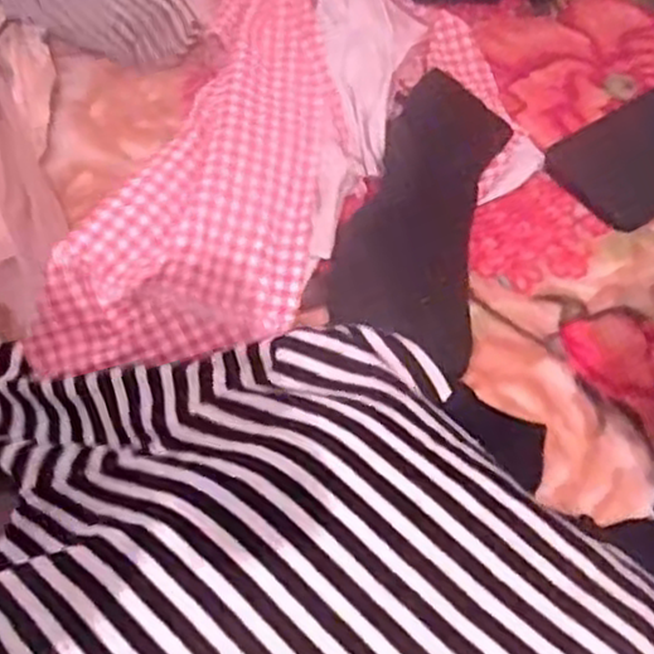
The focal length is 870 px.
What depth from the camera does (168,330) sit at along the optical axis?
0.491m

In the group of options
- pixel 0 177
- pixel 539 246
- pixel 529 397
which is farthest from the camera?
pixel 0 177

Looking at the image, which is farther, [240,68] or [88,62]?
[88,62]

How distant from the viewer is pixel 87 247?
474 mm

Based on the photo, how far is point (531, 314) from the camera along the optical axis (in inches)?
19.48

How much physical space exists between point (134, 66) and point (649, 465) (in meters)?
0.438

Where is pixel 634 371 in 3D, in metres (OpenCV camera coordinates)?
(0.171, 0.025, 0.475)

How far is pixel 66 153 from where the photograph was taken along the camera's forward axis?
0.598 meters

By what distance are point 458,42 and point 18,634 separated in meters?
0.452

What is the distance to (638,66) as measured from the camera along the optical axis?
0.617m

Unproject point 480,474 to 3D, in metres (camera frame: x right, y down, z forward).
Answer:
(0.069, 0.066, 0.388)

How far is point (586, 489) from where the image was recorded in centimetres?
44.5

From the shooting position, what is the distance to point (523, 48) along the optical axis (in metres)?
0.634

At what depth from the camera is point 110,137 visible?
23.34 inches

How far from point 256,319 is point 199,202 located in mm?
72

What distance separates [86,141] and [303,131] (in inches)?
6.23

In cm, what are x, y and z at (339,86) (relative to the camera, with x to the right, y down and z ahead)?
(0.8, -15.5, 55.7)

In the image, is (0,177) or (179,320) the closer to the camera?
(179,320)

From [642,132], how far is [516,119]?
0.085 metres

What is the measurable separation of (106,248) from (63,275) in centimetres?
2.6

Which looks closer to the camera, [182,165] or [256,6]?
[182,165]

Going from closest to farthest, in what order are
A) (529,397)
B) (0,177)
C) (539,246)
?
(529,397)
(539,246)
(0,177)

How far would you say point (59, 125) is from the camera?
23.87 inches
